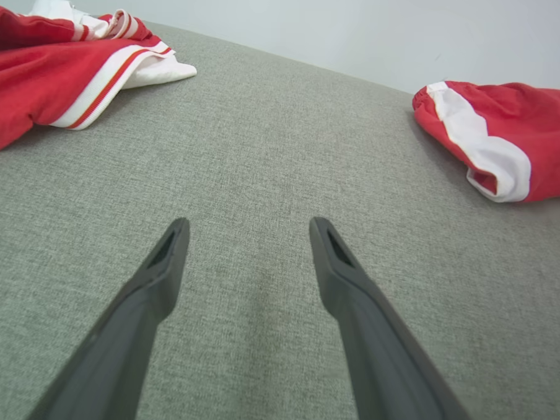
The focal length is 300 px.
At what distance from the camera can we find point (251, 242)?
0.165 metres

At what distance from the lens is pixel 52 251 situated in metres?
0.132

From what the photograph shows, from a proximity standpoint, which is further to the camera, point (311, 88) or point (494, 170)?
point (311, 88)

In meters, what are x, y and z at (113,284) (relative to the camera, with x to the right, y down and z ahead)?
(-0.076, 0.035, 0.133)

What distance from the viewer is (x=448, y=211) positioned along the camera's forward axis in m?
0.223

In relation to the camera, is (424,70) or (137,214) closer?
(137,214)

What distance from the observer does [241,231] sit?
0.167 m

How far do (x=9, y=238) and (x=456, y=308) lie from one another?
0.763 ft

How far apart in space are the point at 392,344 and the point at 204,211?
124 mm

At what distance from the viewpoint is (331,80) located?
350mm

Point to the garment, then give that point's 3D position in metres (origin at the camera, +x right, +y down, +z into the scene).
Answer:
[531, 138], at (0.193, -0.055, 0.246)

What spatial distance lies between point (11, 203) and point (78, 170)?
1.47 inches

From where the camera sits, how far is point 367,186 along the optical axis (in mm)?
216

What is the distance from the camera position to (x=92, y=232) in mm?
143

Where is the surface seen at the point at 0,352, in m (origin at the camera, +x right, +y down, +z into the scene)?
(-0.110, 0.057, 0.106)

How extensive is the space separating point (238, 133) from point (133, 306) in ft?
0.555

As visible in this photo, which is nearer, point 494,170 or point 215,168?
point 215,168

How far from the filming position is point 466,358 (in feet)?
0.531
